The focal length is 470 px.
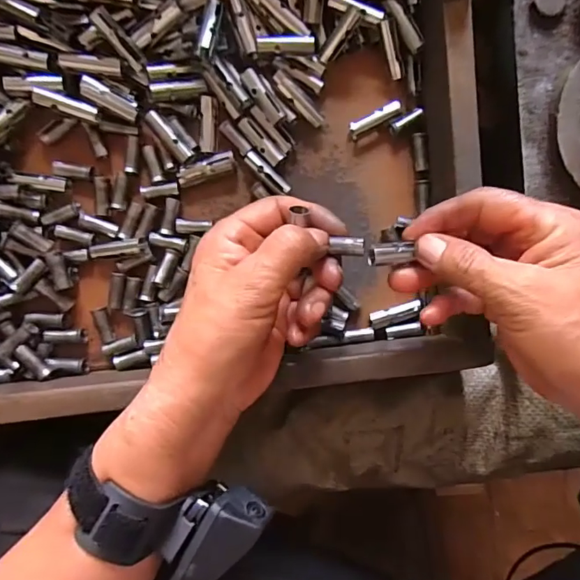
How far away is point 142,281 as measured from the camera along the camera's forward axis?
0.334 meters

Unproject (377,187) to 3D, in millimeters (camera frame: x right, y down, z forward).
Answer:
(63, -73, 333)

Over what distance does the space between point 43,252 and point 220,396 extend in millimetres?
175

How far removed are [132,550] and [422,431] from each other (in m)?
0.201

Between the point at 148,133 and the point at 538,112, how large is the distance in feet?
0.840

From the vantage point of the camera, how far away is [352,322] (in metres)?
0.336

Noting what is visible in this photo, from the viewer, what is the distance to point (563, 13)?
0.941ft

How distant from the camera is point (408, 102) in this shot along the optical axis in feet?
1.091

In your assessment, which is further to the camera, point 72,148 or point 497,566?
point 497,566

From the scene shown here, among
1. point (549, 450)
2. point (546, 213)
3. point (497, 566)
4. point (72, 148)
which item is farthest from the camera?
point (497, 566)

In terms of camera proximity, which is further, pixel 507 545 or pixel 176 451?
pixel 507 545

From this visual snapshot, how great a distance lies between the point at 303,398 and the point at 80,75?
0.848 feet

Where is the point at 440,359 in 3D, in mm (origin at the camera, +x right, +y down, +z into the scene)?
(95, 44, 286)

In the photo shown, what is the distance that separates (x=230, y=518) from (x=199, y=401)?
2.49 inches

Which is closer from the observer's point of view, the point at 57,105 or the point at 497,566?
the point at 57,105

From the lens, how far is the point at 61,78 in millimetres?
318

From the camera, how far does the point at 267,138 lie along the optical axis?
0.324 m

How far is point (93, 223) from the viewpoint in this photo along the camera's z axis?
33.0 centimetres

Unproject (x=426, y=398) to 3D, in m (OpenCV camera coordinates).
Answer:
(0.101, 0.080, 0.335)

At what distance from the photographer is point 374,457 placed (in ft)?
1.110

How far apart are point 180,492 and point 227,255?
0.123 metres

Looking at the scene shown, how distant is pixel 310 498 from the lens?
0.660 meters

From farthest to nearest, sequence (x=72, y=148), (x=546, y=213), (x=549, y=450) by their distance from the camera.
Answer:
(x=72, y=148)
(x=549, y=450)
(x=546, y=213)
